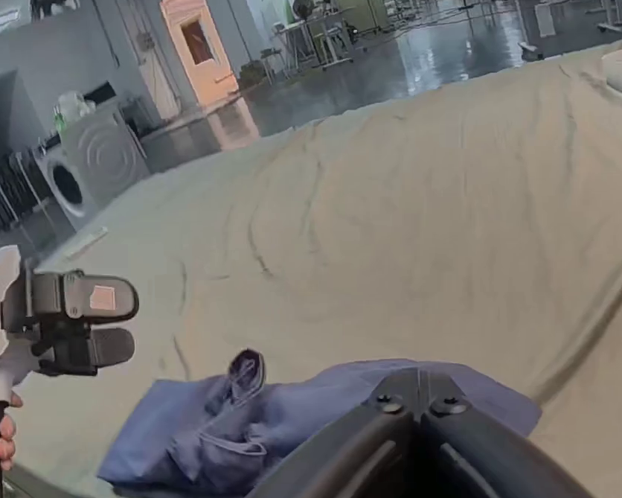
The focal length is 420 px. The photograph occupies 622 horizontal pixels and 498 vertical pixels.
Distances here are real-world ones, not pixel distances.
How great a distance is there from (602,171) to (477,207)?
0.18m

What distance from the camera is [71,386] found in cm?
57.7

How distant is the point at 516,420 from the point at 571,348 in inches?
3.27

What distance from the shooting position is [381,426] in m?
0.08

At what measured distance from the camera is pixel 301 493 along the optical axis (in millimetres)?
65

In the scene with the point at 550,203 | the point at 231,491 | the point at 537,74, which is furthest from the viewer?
the point at 537,74

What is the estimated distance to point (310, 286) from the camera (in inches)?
21.05

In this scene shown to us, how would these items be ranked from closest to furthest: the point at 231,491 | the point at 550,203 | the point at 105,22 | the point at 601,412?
1. the point at 601,412
2. the point at 231,491
3. the point at 550,203
4. the point at 105,22

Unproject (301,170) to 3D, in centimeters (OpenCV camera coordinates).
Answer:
(-2.2, -16.7, 90.8)

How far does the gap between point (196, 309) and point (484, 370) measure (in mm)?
418

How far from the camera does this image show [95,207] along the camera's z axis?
278.1 cm

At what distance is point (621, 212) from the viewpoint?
0.38 metres

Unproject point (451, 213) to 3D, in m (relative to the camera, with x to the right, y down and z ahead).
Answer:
(0.183, -0.046, 0.532)

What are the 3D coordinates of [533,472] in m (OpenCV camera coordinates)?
(0.036, 0.041, 0.062)

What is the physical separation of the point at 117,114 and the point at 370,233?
9.663ft

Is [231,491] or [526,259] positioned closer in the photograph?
[231,491]

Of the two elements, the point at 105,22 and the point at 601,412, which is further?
the point at 105,22

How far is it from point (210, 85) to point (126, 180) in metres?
4.88

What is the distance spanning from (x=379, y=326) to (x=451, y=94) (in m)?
0.76

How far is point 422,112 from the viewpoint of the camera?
928mm

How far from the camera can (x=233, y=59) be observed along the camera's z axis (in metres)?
6.88

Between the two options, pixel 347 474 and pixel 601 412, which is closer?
pixel 347 474

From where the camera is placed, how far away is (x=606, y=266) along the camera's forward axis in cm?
33.6
